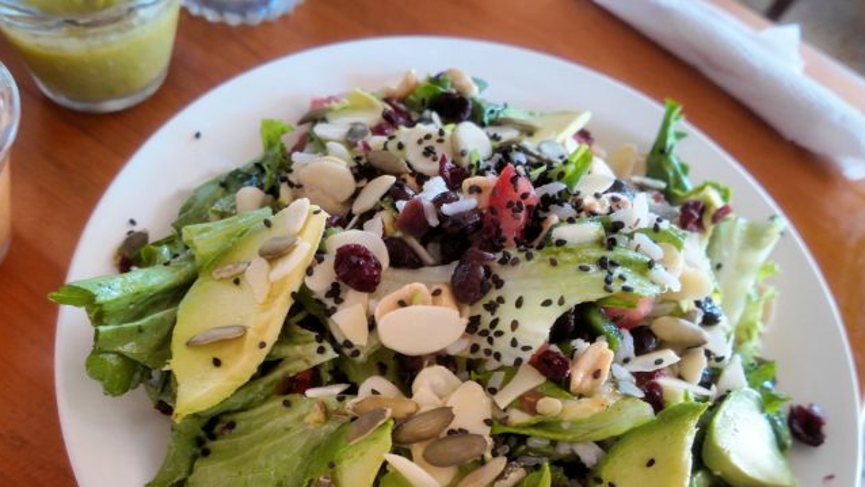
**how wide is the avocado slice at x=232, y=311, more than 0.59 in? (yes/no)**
yes

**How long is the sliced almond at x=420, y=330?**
1.0 in

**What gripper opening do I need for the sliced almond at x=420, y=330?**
0.6 in

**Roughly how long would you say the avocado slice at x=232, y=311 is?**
2.9 in

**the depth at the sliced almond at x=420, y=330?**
12.2 in

